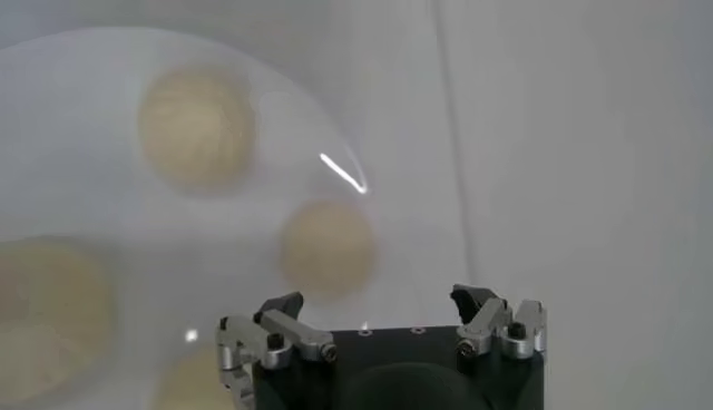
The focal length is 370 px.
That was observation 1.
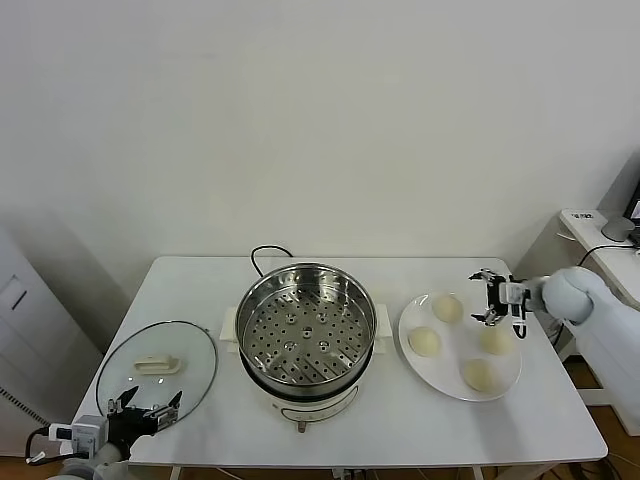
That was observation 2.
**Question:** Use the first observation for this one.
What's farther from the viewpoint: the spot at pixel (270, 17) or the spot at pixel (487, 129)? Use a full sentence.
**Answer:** As for the spot at pixel (270, 17) and the spot at pixel (487, 129), the farther away is the spot at pixel (487, 129).

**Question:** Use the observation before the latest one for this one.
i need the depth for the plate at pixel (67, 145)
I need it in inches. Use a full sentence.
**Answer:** The camera depth at the plate at pixel (67, 145) is 9.0 in.

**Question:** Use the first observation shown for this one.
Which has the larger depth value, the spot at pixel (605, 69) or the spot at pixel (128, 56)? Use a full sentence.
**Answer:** Given the spot at pixel (605, 69) and the spot at pixel (128, 56), the farther one from the lens is the spot at pixel (605, 69).

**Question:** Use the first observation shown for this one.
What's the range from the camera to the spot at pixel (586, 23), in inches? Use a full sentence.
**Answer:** Measured from the camera, the spot at pixel (586, 23) is 16.9 in away.

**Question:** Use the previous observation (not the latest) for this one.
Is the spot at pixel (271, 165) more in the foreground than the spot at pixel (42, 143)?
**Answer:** Nope

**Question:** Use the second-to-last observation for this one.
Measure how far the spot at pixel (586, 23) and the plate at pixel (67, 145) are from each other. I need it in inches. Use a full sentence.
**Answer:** The distance from the spot at pixel (586, 23) to the plate at pixel (67, 145) is 20.7 in.

